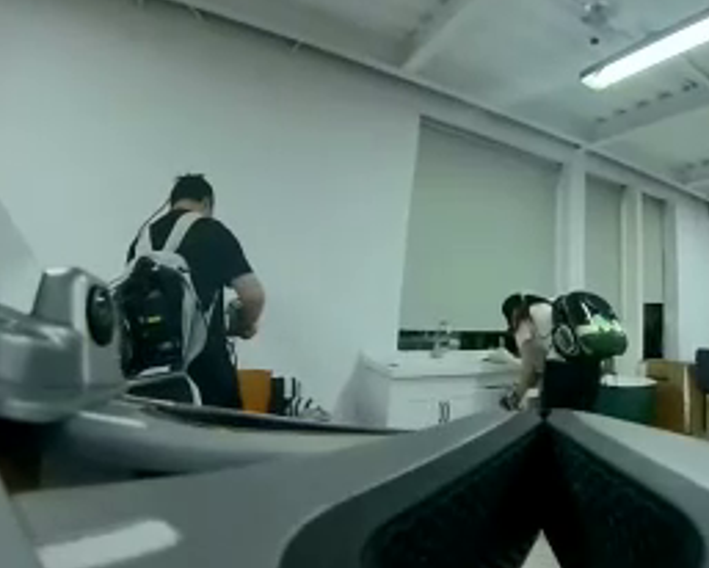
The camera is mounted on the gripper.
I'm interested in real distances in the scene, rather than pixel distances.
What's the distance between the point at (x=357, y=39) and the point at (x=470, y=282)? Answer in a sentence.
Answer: I'd say 1.96 meters.
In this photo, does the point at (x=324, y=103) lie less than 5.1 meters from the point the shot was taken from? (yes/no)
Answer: yes
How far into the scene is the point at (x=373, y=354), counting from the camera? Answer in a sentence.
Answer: It's 2.80 meters away.
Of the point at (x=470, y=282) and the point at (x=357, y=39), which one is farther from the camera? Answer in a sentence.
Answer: The point at (x=470, y=282) is the farther one.
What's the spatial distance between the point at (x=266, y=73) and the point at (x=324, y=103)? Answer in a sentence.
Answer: My estimate is 0.42 meters.
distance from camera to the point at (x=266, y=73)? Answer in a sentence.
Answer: Its depth is about 2.63 meters.
